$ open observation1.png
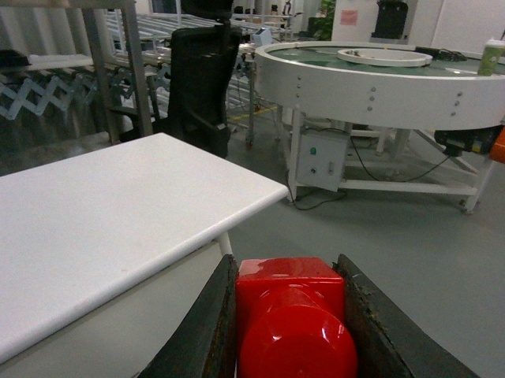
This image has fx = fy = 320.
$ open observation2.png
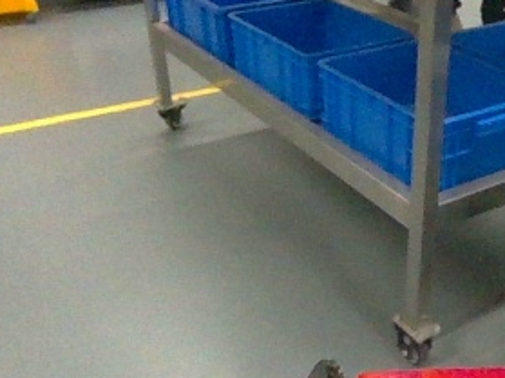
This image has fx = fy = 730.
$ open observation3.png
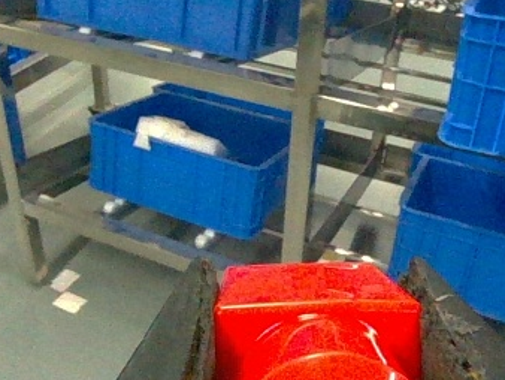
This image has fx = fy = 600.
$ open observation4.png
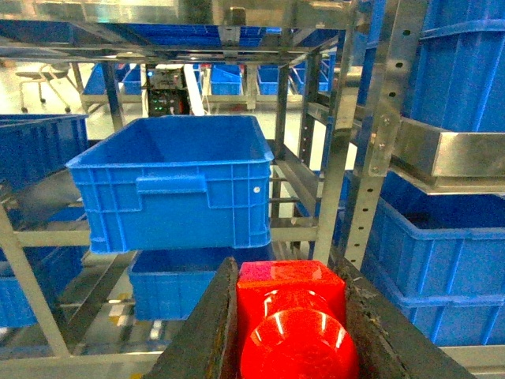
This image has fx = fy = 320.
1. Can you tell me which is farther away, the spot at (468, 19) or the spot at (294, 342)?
I think the spot at (468, 19).
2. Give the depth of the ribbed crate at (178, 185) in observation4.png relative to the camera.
Depth: 48.7cm.
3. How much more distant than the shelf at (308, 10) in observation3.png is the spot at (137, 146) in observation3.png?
The gap is 44.3cm.
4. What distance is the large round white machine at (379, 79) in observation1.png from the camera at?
Estimated at 144.3cm.
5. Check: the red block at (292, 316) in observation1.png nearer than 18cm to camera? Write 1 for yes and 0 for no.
1
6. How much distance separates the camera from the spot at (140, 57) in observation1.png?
Around 115.4cm.
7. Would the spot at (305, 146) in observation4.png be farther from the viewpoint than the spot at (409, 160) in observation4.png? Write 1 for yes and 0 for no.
1
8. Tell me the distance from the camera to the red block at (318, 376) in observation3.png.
Looks like 7.3cm.
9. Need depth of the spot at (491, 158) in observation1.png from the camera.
169.1cm or so.
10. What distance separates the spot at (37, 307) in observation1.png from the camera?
I'd estimate 40.4cm.
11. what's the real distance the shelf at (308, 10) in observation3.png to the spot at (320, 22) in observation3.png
Roughly 2.4cm.
